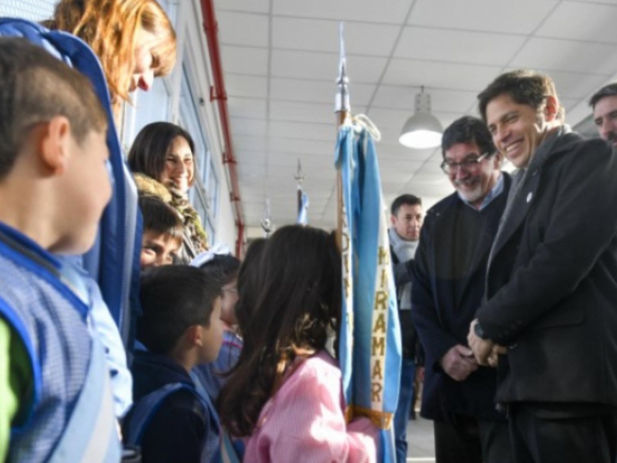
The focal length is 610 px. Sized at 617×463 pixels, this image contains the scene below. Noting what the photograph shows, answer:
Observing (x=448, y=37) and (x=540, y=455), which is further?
(x=448, y=37)

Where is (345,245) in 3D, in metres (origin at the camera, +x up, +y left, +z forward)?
(-0.02, -0.06, 1.07)

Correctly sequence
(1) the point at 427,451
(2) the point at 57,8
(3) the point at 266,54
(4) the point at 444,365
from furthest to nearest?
(3) the point at 266,54, (1) the point at 427,451, (4) the point at 444,365, (2) the point at 57,8

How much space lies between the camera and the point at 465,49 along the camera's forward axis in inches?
171

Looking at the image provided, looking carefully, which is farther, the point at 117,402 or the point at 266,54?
the point at 266,54

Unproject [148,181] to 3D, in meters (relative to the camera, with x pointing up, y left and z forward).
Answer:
(0.13, 0.42, 1.63)

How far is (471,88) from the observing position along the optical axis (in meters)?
5.03

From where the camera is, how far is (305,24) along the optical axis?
4.09 m

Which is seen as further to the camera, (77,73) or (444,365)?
(444,365)

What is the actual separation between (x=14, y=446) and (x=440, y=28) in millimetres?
4027

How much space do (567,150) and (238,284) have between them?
2.78 ft

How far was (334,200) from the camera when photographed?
8672mm

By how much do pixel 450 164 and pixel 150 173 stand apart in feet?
3.23

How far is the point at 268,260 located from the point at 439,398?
0.94m

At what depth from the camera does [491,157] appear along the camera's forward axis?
203 cm

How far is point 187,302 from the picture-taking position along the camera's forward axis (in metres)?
1.22

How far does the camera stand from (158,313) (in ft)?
3.98

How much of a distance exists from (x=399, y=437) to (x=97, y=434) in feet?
7.50

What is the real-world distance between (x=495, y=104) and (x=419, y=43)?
9.10 ft

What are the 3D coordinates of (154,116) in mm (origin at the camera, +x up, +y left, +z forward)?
(629, 841, 3362)

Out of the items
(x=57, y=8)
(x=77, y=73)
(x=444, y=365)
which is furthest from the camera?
(x=444, y=365)

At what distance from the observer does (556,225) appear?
4.47 feet

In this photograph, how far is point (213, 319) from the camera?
1.26 m
